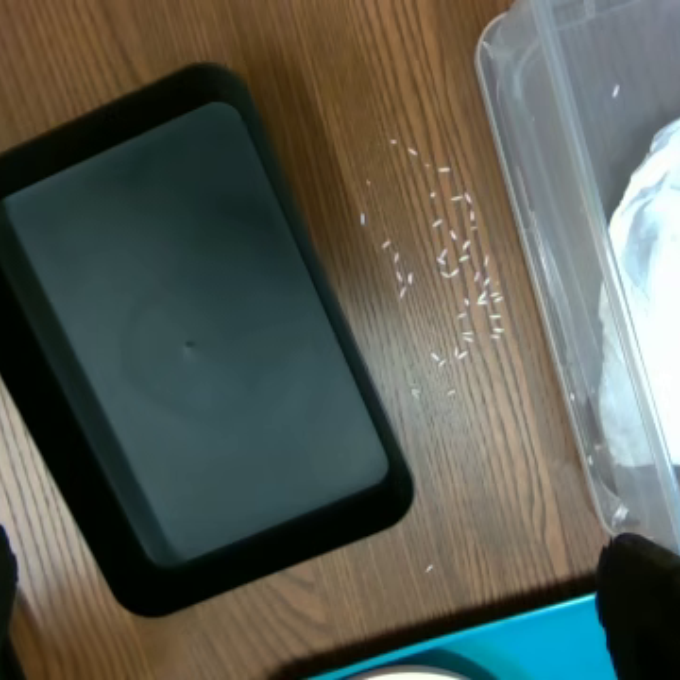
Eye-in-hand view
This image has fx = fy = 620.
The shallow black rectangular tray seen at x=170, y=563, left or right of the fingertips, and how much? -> Left: 8.9 cm
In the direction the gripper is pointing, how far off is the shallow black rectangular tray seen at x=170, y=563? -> 21.9 cm
